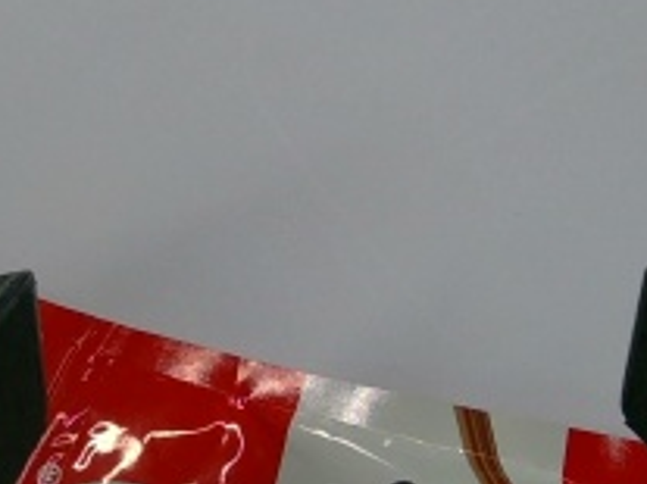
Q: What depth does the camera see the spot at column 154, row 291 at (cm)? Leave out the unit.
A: 18
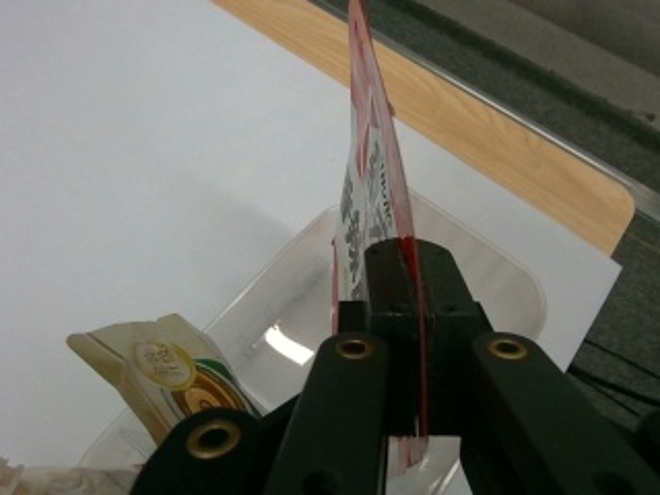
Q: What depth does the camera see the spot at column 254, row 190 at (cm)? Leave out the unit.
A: 36
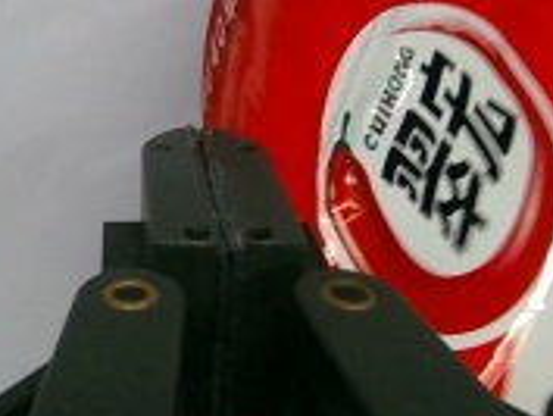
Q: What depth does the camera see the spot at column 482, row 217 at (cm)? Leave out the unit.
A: 16
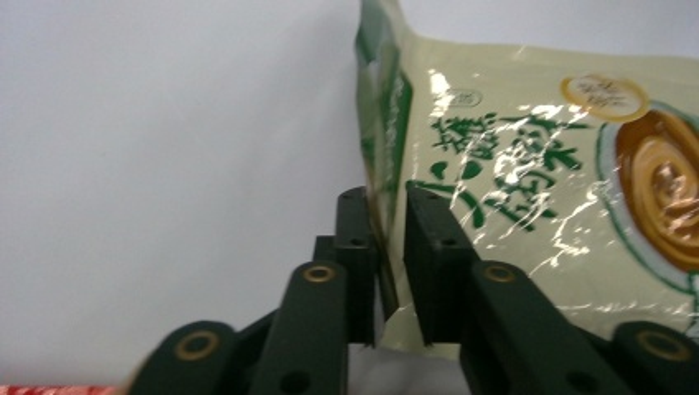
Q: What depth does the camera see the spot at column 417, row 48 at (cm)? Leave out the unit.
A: 16
